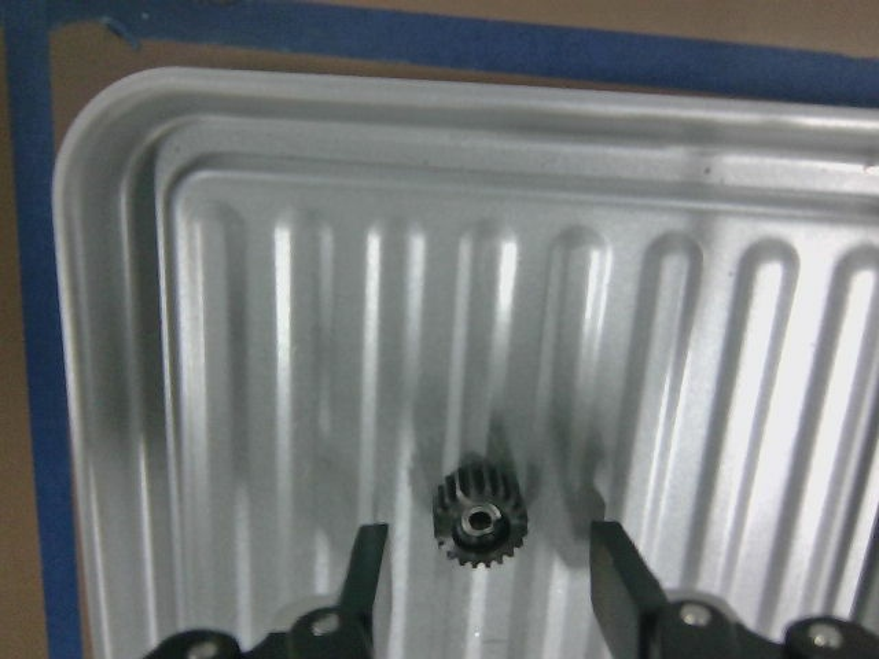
Question: With the gripper opened to 3.6 cm, will the small dark toothed bearing gear fit between the fingers?
Answer: yep

